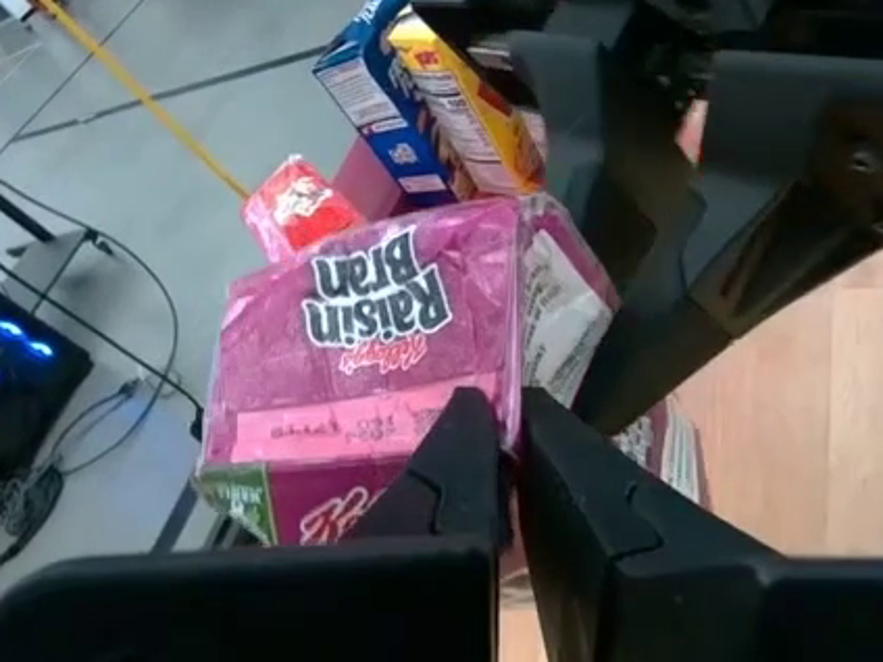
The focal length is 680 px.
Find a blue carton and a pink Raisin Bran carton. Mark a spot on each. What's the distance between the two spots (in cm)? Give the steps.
Blue carton: at (361, 71), depth ~ 37.1 cm
Pink Raisin Bran carton: at (375, 321), depth ~ 11.4 cm
Offset in the image plane ~ 13.1 cm
Depth offset = 37.1 - 11.4 = 25.7 cm
Distance = sqrt(offset in the image plane**2 + depth offset**2) = sqrt(13.1**2 + 25.7**2) = 28.8 cm
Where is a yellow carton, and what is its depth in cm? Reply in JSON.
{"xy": [482, 123], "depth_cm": 36.7}
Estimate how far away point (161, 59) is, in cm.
406.1
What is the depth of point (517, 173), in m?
0.393
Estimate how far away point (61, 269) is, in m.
2.612
